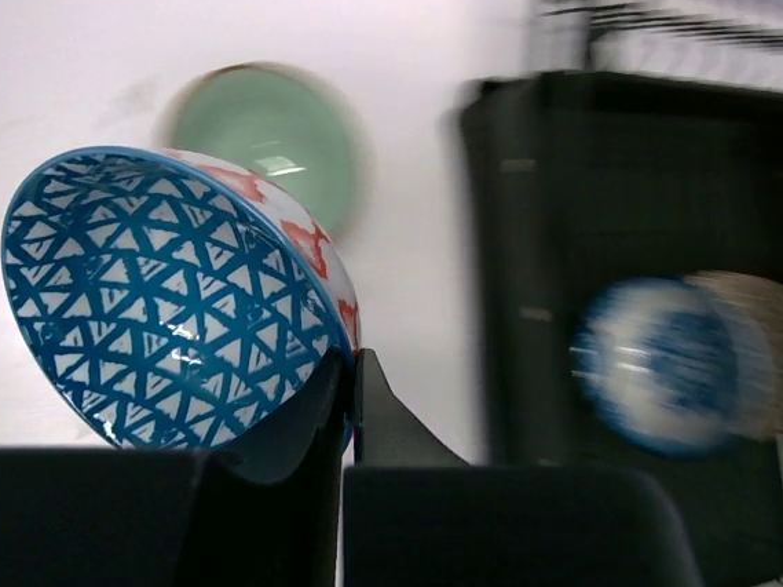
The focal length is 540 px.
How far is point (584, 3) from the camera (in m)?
0.383
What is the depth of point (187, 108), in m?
0.326
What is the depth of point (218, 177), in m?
0.135
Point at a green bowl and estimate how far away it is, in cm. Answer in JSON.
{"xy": [263, 117], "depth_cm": 34.7}
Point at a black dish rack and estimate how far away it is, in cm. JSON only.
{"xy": [615, 167], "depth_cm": 45.2}
